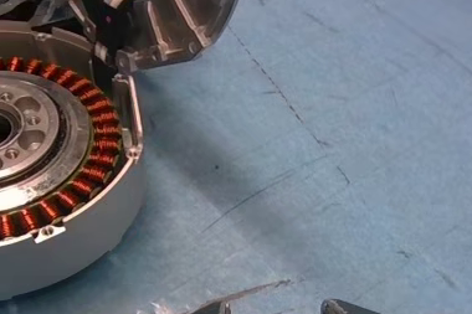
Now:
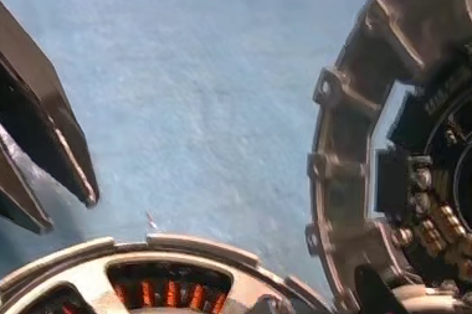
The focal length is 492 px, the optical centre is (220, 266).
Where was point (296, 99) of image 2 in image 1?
out of view
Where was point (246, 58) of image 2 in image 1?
out of view
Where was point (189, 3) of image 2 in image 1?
out of view
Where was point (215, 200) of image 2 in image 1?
hidden
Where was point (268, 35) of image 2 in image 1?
out of view
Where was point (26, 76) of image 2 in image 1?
out of view
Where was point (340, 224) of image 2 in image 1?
out of view
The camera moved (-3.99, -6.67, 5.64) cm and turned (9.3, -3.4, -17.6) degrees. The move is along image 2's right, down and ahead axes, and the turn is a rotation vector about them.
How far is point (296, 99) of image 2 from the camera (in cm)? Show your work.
Same point in image 1: out of view, so can't triangulate
Estimated depth ≈ 23.8 cm
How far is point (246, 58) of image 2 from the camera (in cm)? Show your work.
Same point in image 1: out of view, so can't triangulate
Estimated depth ≈ 25.3 cm
